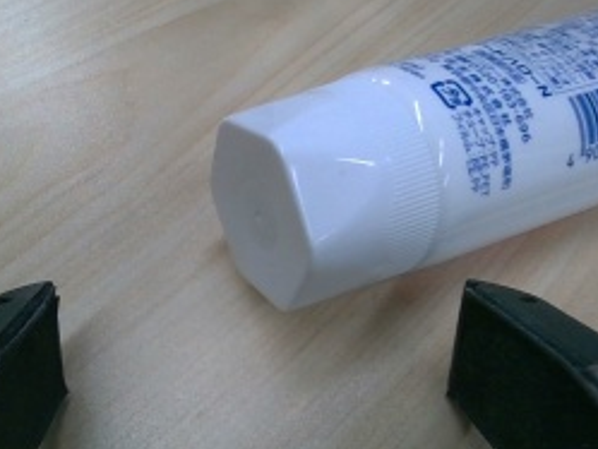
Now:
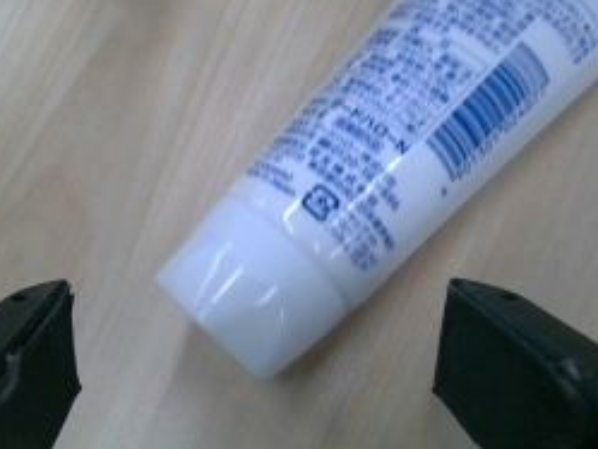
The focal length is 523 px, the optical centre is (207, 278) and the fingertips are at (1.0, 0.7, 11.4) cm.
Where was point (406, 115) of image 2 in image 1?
[551, 70]
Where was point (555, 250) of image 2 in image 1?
out of view
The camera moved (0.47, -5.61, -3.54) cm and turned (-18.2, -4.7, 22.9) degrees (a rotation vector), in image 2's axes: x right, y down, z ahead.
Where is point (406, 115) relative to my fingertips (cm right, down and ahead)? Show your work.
In image 1: (551, 70)
Lens distortion: small
With the camera's turn undone = (551, 70) rotated by (18.2, 4.7, -22.9) degrees = (534, -364)
Shift in y = -364 - 115 = -479 px
Pixels from centre = -364 - 278 = -642 px
Depth = (focal length * move down - pixels from centre * move ahead) / shift = (523 * (-5.61) - (-642) * (-3.54)) / (-479) = (-2934.03 - 2272.68) / (-479) = -5206.71 / (-479) = 10.9 cm
Right of the camera = (x - centre x) * depth / focal length = (406 - 207) * 10.9 / 523 = 4.1 cm
Down from the camera = (y - centre y) * depth / focal length = (115 - 278) * 10.9 / 523 = -3.4 cm
Offset = (right, down, depth) - fingertips = (4.1, -3.4, 10.9) - (1.0, 0.7, 11.4) = (3.1, -4.1, -0.5) cm
Between the fingers? no
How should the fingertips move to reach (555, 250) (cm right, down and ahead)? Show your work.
In image 1: out of view, so can't triangulate
Depth by eye ≈ 13.1 cm
Right of the camera = (x - centre x) * depth / focal length = (555 - 207) * 13.1 / 523 = 8.7 cm
Down from the camera = (y - centre y) * depth / focal length = (250 - 278) * 13.1 / 523 = -0.7 cm
Offset = (right, down, depth) - fingertips = (8.7, -0.7, 13.1) - (1.0, 0.7, 11.4) = (7.7, -1.4, 1.7) cm
Between the fingers? no
